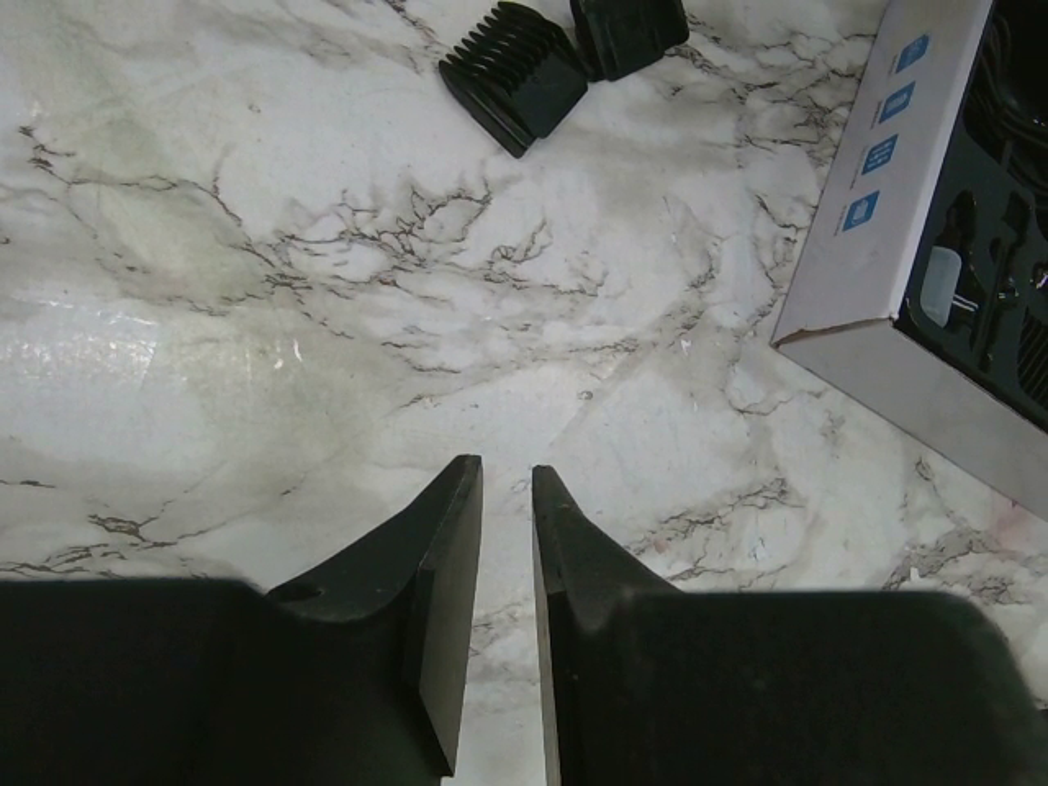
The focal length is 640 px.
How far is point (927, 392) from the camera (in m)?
0.267
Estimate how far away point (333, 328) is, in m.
0.220
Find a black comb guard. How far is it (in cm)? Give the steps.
Location: (514, 72)
Edges: (475, 31), (562, 118)
Span in the image = √((562 - 475)² + (118 - 31)²) = 123 px
Actual span ≈ 4.6 cm
Depth = focal length · actual span / span in the image = 640 · 4.6 / 123 = 23.9 cm
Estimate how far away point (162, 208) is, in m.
0.204
